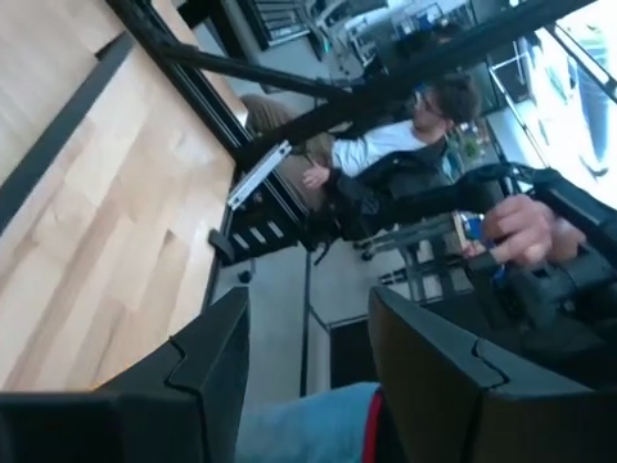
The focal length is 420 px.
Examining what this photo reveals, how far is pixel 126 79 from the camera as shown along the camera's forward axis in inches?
21.87

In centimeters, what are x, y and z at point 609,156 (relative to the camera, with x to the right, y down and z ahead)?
(305.6, -76.5, 448.2)

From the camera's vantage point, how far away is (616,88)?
165.09 inches

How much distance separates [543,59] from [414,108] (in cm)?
358.0

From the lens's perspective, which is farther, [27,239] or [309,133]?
[309,133]

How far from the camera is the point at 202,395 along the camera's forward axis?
5.9cm

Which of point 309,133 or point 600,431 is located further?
point 309,133

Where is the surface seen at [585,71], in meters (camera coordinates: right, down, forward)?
(2.774, -1.611, 4.416)

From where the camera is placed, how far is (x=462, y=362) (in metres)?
0.068

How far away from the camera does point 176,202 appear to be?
1.862 feet

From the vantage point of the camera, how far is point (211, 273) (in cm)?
58.5

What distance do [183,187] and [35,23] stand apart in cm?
34.9

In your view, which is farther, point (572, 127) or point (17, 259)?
point (572, 127)

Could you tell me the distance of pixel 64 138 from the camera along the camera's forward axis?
0.658 ft

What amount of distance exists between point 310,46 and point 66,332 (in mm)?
1211

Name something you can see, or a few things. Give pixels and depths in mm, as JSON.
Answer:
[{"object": "person", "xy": [411, 129], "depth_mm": 2067}]

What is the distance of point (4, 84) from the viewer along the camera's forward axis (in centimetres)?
21.7

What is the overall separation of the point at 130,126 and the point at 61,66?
0.282 meters
